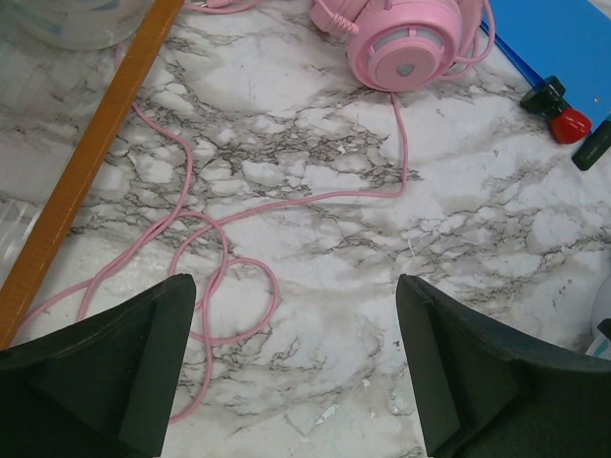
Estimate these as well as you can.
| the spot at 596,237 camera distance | 447 mm |
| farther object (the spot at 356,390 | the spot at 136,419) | the spot at 356,390 |
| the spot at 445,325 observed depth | 93 mm |
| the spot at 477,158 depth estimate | 426 mm |
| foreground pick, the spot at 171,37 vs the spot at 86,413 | the spot at 86,413 |
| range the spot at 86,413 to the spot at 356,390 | 301 mm |
